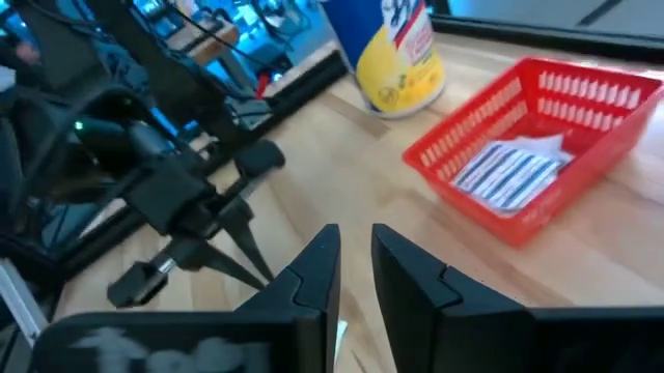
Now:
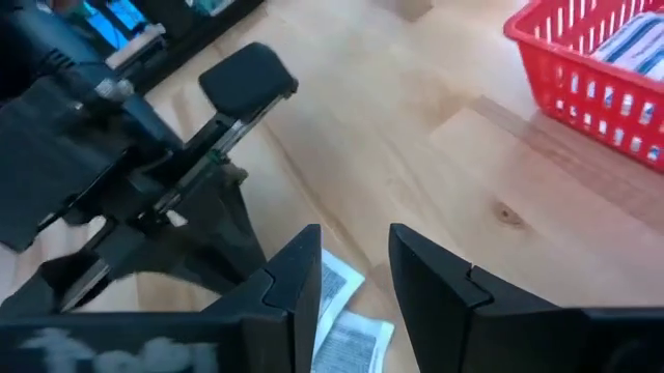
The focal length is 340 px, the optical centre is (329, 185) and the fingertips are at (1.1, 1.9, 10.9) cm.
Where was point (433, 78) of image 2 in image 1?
[385, 176]
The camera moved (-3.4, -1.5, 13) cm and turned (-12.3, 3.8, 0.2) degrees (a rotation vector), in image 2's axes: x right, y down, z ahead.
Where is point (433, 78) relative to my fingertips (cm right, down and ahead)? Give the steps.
Match in image 1: (385, 176)
Lens distortion: small
Without the rotation = (385, 176) rotated by (12.3, -3.8, -0.2) degrees = (363, 102)
Disparity in x = 363 - 433 = -70 px
Pixels from centre = 363 - 329 = 34 px
Depth = (focal length · move right - pixels from centre · move ahead) / disparity = (340 · (-3.4) - 34 · 13) / (-70) = (-1156 - 442) / (-70) = -1598 / (-70) = 22.8 cm
Right of the camera = (x - centre x) · depth / focal length = (433 - 329) · 22.8 / 340 = 7.0 cm
Down from the camera = (y - centre y) · depth / focal length = (78 - 185) · 22.8 / 340 = -7.2 cm
Offset = (right, down, depth) - fingertips = (7.0, -7.2, 22.8) - (1.1, 1.9, 10.9) = (5.9, -9.1, 11.9) cm
Would closing now pinch that exact spot? no
